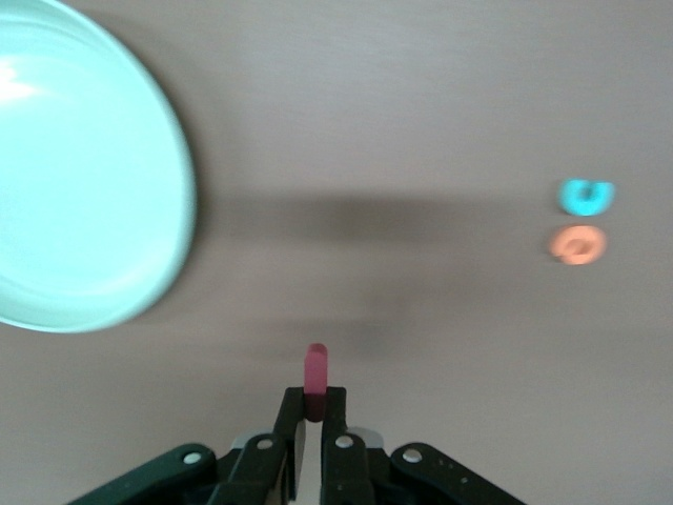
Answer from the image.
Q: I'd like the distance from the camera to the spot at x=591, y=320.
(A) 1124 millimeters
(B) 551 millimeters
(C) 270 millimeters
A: (C)
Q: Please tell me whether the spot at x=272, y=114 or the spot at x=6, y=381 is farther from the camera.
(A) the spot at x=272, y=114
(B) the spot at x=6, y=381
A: (B)
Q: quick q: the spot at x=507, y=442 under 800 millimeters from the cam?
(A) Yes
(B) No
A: (A)
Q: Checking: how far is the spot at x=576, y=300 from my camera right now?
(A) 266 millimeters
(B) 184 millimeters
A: (A)
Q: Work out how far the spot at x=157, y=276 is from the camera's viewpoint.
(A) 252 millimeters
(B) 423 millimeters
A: (A)
